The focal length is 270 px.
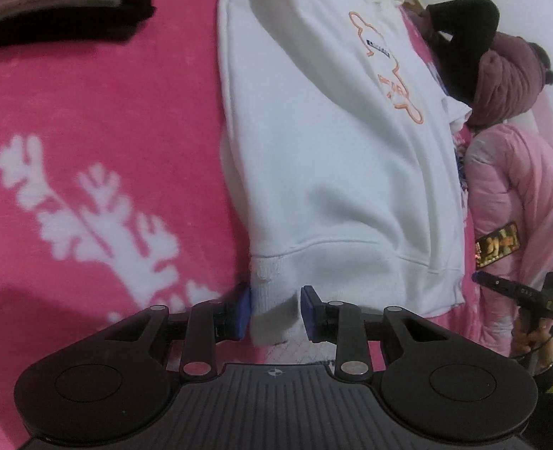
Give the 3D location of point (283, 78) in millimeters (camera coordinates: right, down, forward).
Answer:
(5, -104, 170)

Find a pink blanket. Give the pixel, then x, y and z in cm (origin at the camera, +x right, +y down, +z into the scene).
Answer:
(97, 101), at (-10.1, -7.0, 11.3)

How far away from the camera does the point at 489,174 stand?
1.545 feet

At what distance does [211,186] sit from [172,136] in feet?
0.126

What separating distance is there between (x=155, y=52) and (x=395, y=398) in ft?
0.681

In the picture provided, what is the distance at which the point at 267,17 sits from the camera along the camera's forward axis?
0.563ft

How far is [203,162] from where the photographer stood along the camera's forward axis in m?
0.151

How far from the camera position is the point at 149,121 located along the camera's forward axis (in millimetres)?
132

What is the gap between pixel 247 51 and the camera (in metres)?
0.157

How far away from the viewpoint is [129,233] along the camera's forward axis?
121 mm

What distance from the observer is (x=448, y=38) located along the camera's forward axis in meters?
0.729

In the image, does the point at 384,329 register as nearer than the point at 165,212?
Yes

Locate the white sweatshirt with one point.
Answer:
[332,166]

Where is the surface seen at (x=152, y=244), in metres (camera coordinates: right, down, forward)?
(-0.065, 0.010, 0.128)

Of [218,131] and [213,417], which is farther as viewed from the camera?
[218,131]

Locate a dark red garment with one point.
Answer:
(506, 84)

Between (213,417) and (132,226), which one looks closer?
(213,417)

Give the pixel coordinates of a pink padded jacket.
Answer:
(513, 194)

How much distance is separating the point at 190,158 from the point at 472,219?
64.5cm

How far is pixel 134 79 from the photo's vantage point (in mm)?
127

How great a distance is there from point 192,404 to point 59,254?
0.341 feet
